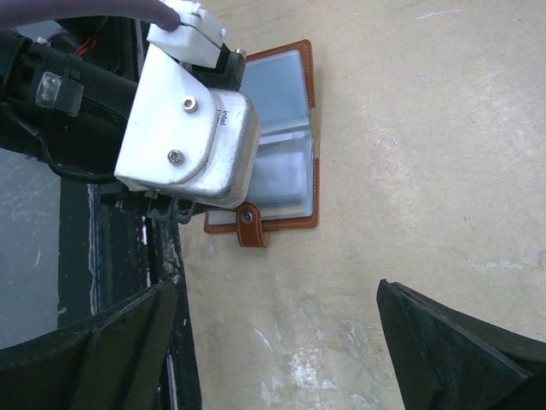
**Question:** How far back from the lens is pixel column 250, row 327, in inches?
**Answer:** The depth is 11.3 in.

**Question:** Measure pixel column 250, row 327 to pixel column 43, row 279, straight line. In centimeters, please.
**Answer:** About 24.5 cm.

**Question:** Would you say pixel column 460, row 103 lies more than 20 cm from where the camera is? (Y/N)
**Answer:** Y

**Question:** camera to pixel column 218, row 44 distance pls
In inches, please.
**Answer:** 5.2 in or so.

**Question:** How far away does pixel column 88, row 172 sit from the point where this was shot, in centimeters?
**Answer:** Close to 19.7 cm.

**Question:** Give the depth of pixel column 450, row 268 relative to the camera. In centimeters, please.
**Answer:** Somewhere near 23.9 cm.

